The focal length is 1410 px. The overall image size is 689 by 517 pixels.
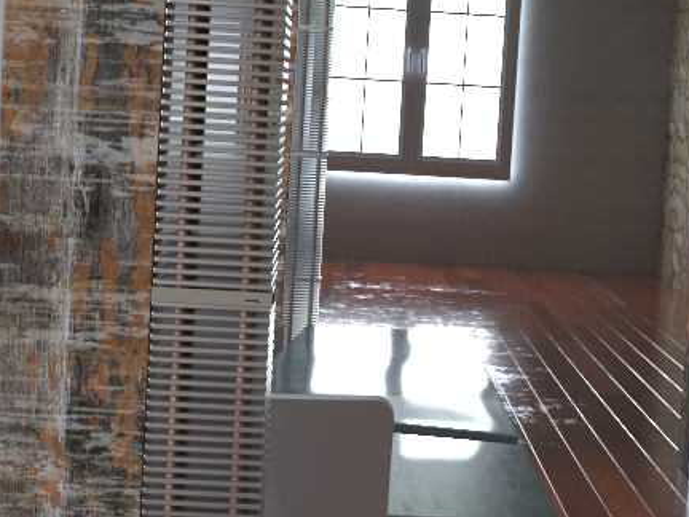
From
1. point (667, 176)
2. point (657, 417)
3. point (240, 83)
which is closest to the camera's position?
point (240, 83)

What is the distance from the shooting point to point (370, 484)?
1779mm

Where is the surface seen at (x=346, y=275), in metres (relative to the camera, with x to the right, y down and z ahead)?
(0.02, 0.12, 10.06)

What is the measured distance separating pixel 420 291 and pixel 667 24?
10.6 ft

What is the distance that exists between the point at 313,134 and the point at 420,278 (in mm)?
5739

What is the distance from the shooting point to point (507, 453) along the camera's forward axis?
2549 mm

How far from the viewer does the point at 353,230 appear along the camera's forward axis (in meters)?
11.1

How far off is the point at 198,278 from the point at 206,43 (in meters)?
0.23

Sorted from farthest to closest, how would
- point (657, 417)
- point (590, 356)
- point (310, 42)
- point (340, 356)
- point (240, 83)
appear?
point (590, 356) → point (657, 417) → point (310, 42) → point (340, 356) → point (240, 83)

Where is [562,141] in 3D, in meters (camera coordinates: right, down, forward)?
(1.71, -0.92, 11.01)

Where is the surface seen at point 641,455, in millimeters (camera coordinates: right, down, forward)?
(1118, 739, 5306)

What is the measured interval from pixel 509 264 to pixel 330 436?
9.47 metres

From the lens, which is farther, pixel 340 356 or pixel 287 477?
pixel 340 356

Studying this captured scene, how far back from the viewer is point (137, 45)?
134cm

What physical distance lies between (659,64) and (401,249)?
250cm

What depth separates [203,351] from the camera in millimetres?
1350

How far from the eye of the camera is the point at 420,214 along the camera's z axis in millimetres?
11081

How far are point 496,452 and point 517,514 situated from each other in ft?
1.24

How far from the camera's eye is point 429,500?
2.24m

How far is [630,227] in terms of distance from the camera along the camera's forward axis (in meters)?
11.1

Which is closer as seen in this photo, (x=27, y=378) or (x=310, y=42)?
(x=27, y=378)

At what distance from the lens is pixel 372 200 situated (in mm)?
11066
